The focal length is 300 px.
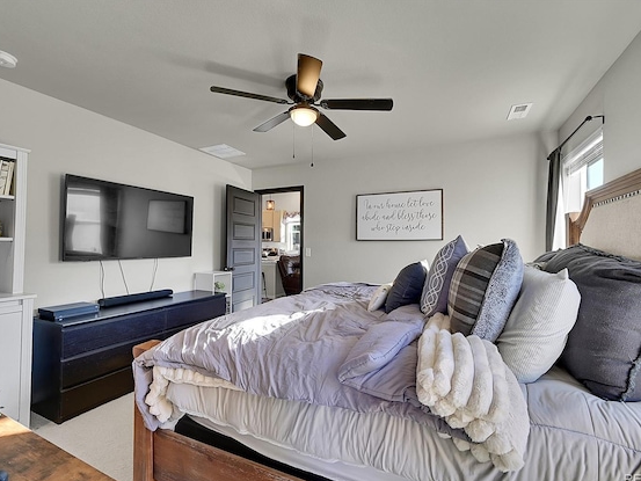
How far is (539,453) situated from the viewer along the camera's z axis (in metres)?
0.77

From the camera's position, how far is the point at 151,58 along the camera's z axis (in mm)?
2099

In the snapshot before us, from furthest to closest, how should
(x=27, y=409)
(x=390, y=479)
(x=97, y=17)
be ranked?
1. (x=27, y=409)
2. (x=97, y=17)
3. (x=390, y=479)

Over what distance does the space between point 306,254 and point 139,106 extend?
2718 millimetres

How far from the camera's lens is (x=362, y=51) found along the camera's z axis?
6.41 feet

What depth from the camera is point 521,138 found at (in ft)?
10.9

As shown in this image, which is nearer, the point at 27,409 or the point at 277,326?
the point at 277,326

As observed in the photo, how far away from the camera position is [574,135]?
268cm

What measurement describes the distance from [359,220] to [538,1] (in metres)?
2.89

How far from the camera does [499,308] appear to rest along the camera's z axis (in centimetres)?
110

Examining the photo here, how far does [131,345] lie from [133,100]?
85.2 inches

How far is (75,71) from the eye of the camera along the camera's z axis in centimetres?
227

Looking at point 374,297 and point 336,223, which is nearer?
point 374,297

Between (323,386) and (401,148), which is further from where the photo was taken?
(401,148)

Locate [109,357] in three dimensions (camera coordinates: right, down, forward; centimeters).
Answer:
(-169, 94, 244)

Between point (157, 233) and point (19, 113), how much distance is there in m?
1.47

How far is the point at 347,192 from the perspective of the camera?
4304mm

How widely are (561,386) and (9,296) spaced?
308 centimetres

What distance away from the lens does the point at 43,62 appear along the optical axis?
2166mm

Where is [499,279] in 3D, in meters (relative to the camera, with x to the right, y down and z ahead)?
(0.69, 0.15, 1.13)

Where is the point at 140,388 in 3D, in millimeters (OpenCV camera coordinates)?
(-774, 642, 1308)

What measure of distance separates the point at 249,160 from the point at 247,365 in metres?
3.84

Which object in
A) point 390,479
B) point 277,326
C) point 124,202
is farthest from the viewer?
point 124,202
